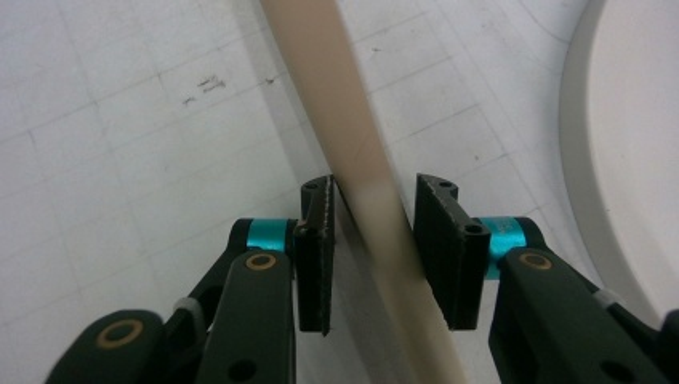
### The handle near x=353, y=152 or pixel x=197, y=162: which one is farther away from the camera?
pixel x=197, y=162

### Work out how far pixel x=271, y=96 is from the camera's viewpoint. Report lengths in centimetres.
12.0 cm

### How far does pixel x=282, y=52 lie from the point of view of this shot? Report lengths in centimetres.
12.0 cm

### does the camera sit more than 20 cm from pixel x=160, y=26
no

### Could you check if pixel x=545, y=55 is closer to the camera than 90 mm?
no

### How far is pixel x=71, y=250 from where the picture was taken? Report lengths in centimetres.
11.2 cm

